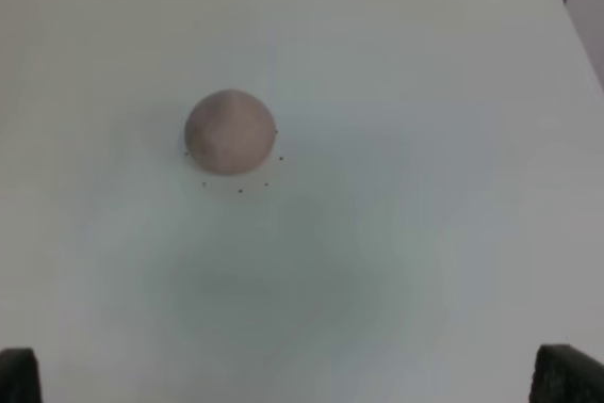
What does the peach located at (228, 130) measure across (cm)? Roughly 7.1 centimeters
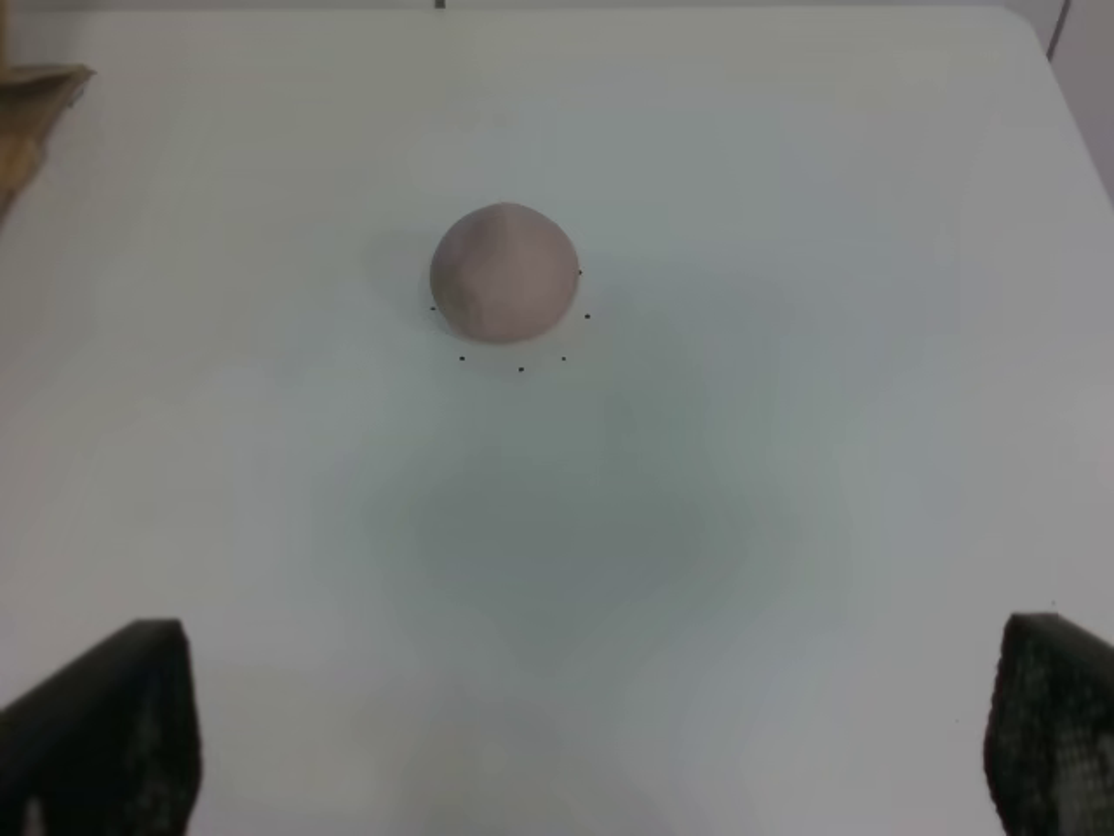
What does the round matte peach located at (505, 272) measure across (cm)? Roughly 7.1 centimeters
